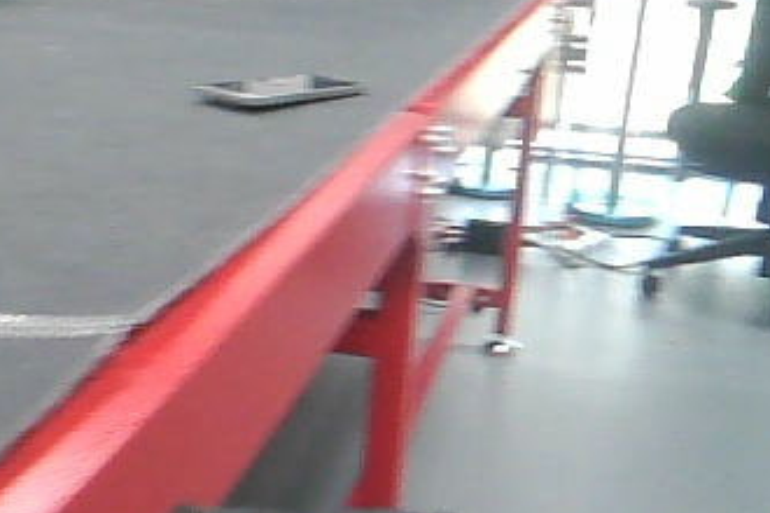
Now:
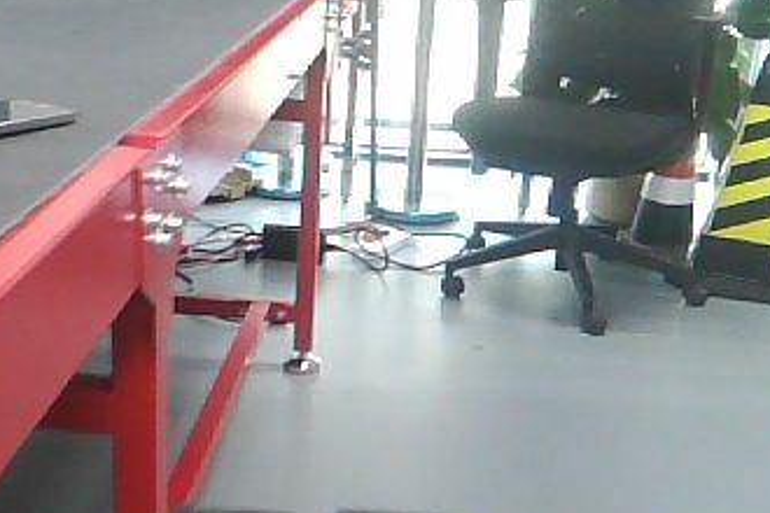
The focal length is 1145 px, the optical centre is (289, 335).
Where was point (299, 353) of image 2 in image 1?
[497, 336]
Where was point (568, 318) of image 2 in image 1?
[767, 322]
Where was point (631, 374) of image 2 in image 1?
out of view
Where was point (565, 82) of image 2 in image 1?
out of view
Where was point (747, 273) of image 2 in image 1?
out of view
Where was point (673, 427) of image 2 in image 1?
out of view
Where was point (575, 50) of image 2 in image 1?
out of view
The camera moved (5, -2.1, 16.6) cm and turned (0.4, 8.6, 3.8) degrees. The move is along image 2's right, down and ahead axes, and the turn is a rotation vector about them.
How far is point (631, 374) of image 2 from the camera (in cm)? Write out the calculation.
In image 1: out of view, so can't triangulate
Estimated depth ≈ 253.9 cm
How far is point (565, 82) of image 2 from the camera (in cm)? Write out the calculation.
In image 1: out of view, so can't triangulate
Estimated depth ≈ 315.8 cm
